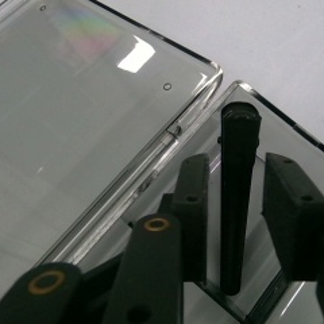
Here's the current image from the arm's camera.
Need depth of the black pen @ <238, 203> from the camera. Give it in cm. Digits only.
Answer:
8.8
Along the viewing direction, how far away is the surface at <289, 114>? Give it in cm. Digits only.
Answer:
13.9
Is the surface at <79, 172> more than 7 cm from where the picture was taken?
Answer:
yes
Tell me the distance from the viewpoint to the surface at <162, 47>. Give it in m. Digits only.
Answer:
0.150
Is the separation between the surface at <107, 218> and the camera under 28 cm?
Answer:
yes
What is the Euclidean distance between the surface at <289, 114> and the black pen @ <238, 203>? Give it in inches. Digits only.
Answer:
3.0
